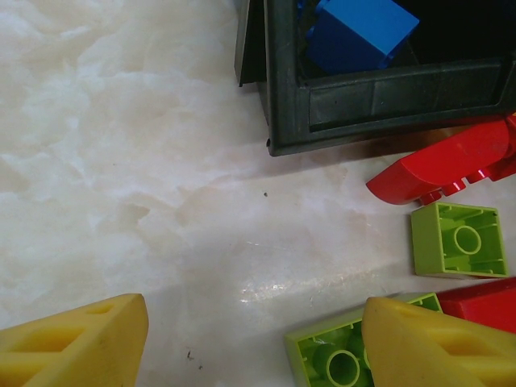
<question>Would a block dropped immediately to the image-left of the lime green lego at pixel [457, 241] crowd the space between the lime green lego at pixel [457, 241] and the blue lego at pixel [357, 35]?
a) no
b) yes</question>
<answer>b</answer>
<question>If the blue lego at pixel [357, 35] were pushed toward the left edge of the photo, would it get horizontally farther from the lime green lego at pixel [457, 241]?
a) no
b) yes</question>
<answer>b</answer>
<question>If pixels are streamed from the bottom row upward, does the blue lego at pixel [357, 35] arrive before the lime green lego at pixel [457, 241]?
a) yes
b) no</question>
<answer>b</answer>
